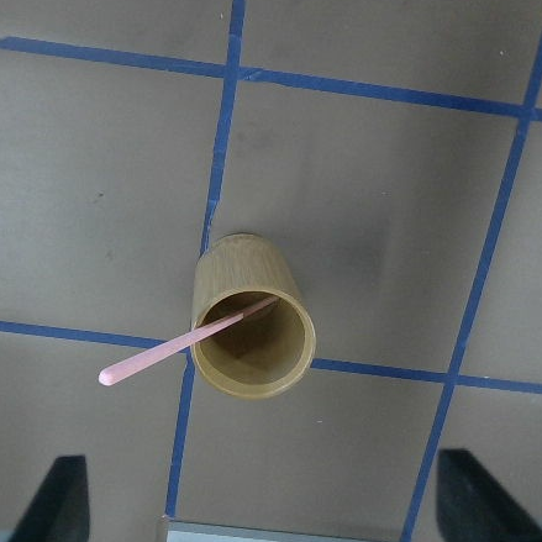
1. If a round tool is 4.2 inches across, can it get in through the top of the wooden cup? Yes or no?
No
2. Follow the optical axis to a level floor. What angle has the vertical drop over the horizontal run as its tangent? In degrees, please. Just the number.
71
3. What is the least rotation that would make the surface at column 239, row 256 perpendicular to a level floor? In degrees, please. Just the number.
0
